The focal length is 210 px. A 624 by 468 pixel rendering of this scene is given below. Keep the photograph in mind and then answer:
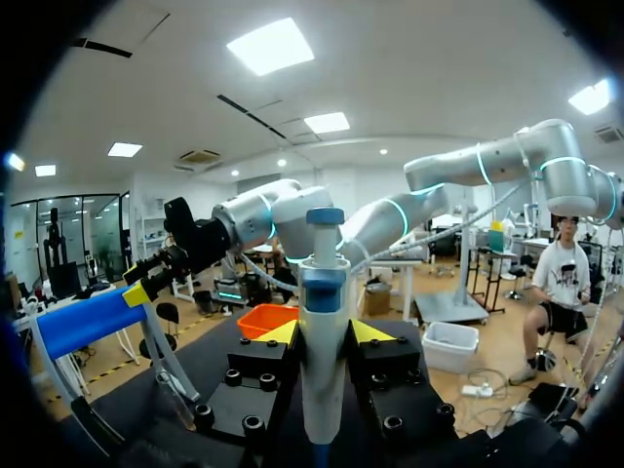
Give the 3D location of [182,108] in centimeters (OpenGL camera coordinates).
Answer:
(-167.8, 163.1, -167.5)

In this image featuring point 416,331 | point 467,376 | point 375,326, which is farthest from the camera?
point 467,376

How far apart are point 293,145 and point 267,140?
56.4cm

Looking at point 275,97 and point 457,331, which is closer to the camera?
point 457,331

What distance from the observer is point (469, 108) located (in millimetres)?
1855

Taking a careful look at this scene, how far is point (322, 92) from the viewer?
1.96 meters

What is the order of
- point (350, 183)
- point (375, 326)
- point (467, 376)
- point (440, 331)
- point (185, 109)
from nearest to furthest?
point (375, 326) → point (467, 376) → point (440, 331) → point (185, 109) → point (350, 183)

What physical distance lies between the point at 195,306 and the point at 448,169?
320.7cm

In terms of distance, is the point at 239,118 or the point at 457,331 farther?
the point at 239,118

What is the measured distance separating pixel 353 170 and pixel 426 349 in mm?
4651

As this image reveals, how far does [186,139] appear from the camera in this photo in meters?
2.56

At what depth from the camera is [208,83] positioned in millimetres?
1383

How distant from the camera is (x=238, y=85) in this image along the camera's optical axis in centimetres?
157.9

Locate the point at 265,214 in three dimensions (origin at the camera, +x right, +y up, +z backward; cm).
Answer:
(-9.6, 5.1, -34.3)

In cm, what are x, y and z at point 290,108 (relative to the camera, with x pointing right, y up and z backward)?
(-42.1, 179.3, -231.1)

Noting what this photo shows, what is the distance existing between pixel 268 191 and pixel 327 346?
32.4cm

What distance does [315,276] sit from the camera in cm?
9.0

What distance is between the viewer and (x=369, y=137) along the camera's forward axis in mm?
3384

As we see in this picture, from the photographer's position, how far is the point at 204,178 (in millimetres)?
4874

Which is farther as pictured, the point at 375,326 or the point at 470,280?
the point at 470,280

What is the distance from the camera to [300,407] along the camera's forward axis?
32.2 cm

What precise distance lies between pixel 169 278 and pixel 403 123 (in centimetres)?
359.1

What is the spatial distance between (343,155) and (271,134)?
6.210ft
